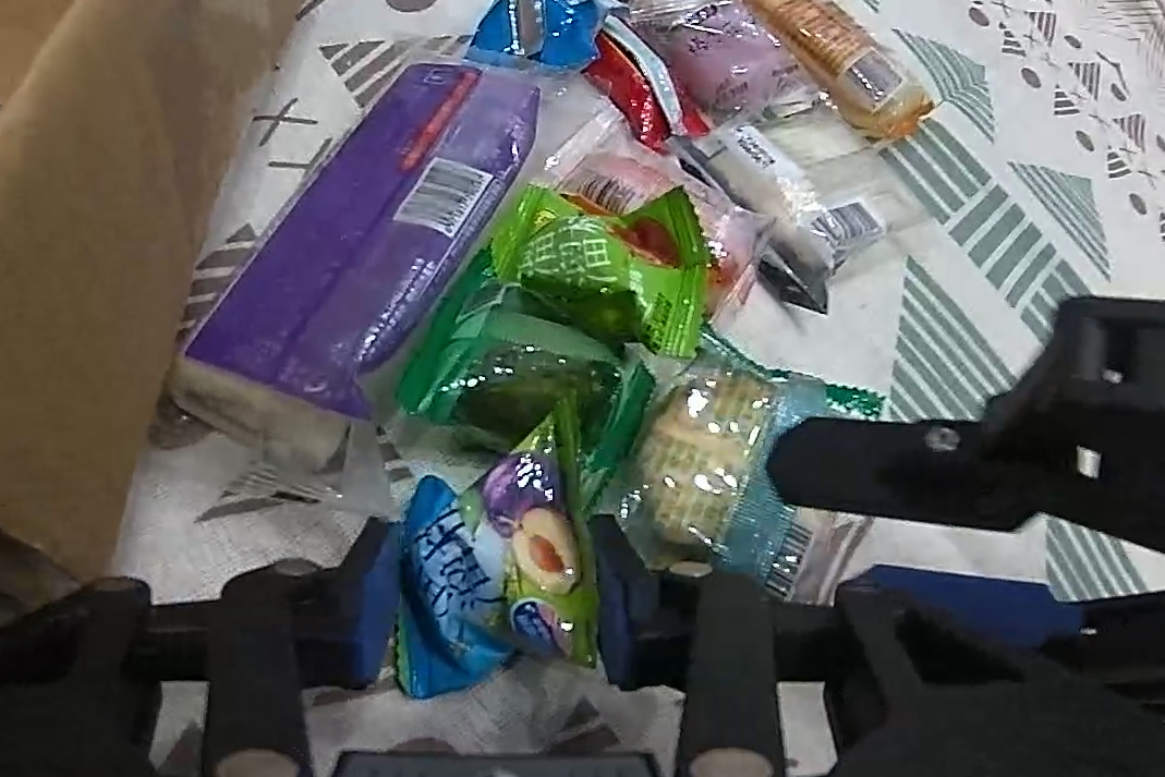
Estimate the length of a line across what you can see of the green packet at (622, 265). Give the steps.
Physical size ≈ 5.0 cm
Edge pixels: (491, 251), (706, 275)
Size in pixels = √((706 − 491)² + (275 − 251)²) = 216 px
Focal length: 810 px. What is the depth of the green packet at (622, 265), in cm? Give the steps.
Distance from the camera = focal length × physical size / size in pixels = 810 × 5.0 / 216 = 18.8 cm
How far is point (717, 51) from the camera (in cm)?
25.5
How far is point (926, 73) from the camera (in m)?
0.320
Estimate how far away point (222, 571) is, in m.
0.152
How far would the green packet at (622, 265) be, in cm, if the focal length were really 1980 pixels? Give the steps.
Distance from the camera = focal length × physical size / size in pixels = 1980 × 5.0 / 216 = 45.8 cm
